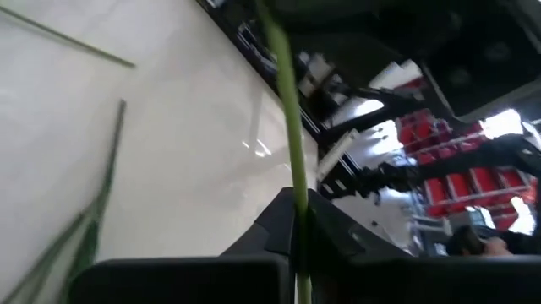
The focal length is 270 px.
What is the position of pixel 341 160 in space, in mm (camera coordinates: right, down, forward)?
(203, 18, 821)

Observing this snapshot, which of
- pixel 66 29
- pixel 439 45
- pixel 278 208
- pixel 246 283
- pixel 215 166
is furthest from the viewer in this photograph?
pixel 215 166

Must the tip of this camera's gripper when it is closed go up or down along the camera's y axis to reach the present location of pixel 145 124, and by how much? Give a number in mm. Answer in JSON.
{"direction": "up", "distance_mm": 56}

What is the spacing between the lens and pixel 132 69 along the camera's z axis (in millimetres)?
339

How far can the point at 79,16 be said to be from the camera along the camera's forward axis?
305 mm

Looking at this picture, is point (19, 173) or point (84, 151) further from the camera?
point (84, 151)

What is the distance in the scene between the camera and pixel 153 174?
318 millimetres

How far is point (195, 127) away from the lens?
1.307 feet

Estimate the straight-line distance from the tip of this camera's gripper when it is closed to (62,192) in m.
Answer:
0.23

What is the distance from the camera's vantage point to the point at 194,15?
1.580ft

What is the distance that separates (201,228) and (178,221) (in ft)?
0.12

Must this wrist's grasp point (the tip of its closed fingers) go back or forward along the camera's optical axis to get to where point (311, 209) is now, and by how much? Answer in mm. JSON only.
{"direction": "back", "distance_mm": 24}

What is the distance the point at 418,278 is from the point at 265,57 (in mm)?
618

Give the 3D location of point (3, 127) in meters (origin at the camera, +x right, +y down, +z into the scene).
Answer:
(-0.219, -0.022, 0.220)

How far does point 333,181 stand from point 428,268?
843 millimetres

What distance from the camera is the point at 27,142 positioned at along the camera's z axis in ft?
0.76

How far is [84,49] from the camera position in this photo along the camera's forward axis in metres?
0.30

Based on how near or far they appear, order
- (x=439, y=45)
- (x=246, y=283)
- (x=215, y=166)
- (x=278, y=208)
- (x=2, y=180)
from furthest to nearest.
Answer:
(x=215, y=166)
(x=2, y=180)
(x=439, y=45)
(x=278, y=208)
(x=246, y=283)

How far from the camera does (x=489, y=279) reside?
0.04m

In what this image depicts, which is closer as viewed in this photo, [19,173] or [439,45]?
[439,45]

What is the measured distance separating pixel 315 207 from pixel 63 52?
12.65 inches

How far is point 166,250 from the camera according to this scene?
0.30 metres

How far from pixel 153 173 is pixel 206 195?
0.08 metres

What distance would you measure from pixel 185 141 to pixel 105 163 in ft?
0.37

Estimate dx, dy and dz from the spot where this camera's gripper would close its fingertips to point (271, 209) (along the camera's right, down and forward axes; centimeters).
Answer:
(-1.1, -0.2, -2.5)

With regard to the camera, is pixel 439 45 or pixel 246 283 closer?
pixel 246 283

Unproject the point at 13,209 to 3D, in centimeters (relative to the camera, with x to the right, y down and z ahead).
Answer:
(-20.1, 4.2, 21.0)
